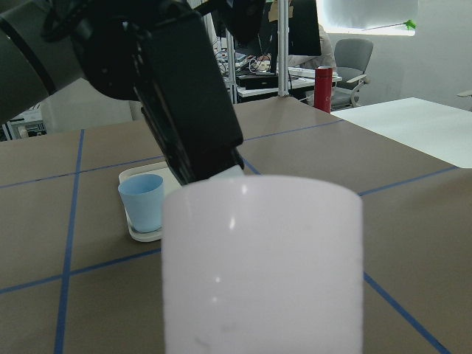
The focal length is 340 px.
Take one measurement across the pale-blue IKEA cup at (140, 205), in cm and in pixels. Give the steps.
Real size ≈ 10.5 cm
Edges: (140, 175), (140, 231)
Apparent size = 231 − 175 = 56 px
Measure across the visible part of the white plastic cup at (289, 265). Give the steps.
Real size ≈ 8.1 cm
Edges: (163, 265), (362, 265)
Apparent size = 362 − 163 = 199 px
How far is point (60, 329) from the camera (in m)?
0.43
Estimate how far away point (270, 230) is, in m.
0.12
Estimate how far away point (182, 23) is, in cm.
18.7
